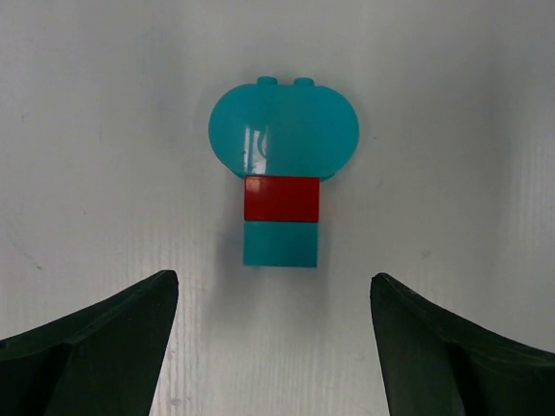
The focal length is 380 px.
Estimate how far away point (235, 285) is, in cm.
18.9
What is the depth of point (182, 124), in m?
0.185
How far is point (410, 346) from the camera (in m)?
0.101
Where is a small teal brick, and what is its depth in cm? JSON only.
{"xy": [272, 243], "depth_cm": 15.8}
